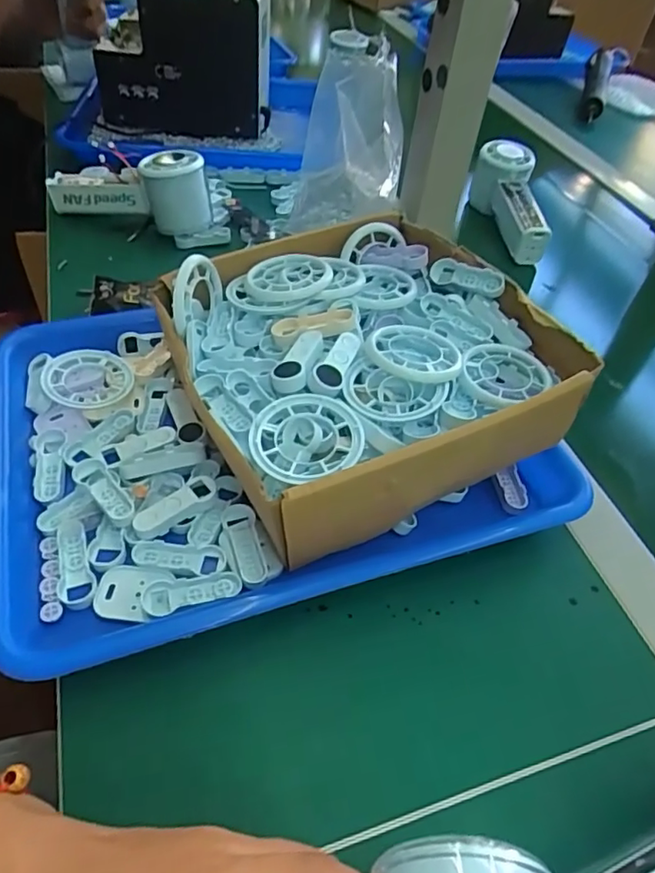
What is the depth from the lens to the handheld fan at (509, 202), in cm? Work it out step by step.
Edges: (496, 139), (524, 266)
Real span parallel to the image plane ~ 13.6 cm
Span in pixels = sqrt((524 - 496)**2 + (266 - 139)**2) = 130 px
Focal length ~ 580 px
Distance from the camera = focal length * real span / span in pixels = 580 * 13.6 / 130 = 60.7 cm
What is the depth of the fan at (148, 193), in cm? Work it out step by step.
Edges: (54, 210), (207, 183)
Real span parallel to the image plane ~ 14.7 cm
Span in pixels = sqrt((207 - 54)**2 + (210 - 183)**2) = 155 px
Distance from the camera = focal length * real span / span in pixels = 580 * 14.7 / 155 = 55.0 cm
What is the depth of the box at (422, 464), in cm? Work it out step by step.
Edges: (256, 514), (585, 344)
Real span parallel to the image plane ~ 23.4 cm
Span in pixels = sqrt((585 - 256)**2 + (514 - 344)**2) = 370 px
Distance from the camera = focal length * real span / span in pixels = 580 * 23.4 / 370 = 36.7 cm
